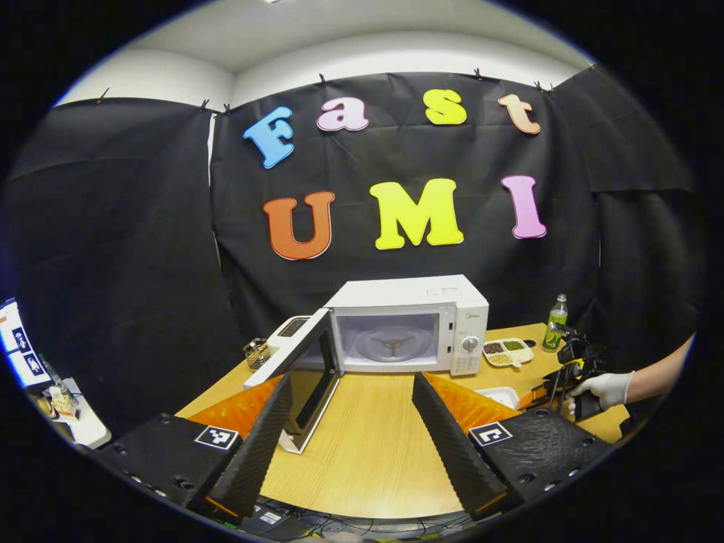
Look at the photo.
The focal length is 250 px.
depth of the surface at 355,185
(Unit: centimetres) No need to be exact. Along the camera's viewing axis, the surface at 355,185 is 88 cm out.
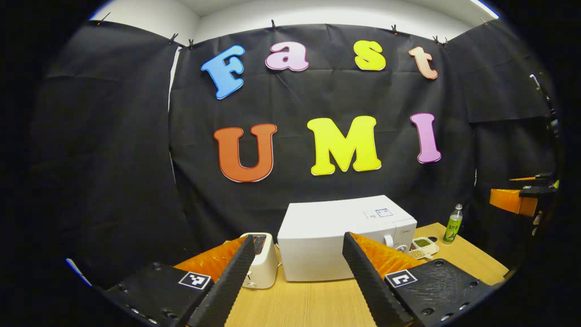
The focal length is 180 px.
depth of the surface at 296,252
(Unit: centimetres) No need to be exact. Along the camera's viewing axis, the surface at 296,252 is 44 cm out.
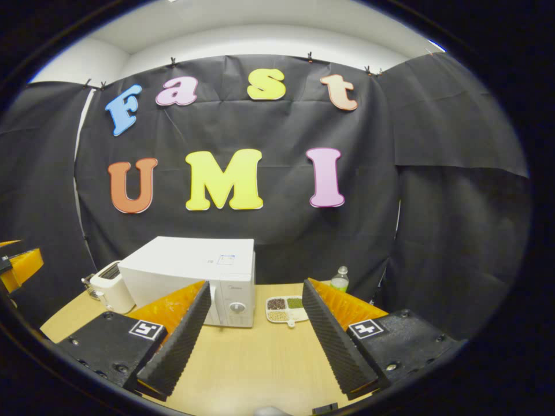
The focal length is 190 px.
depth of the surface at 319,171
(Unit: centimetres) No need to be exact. Along the camera's viewing axis, the surface at 319,171 is 85 cm out.
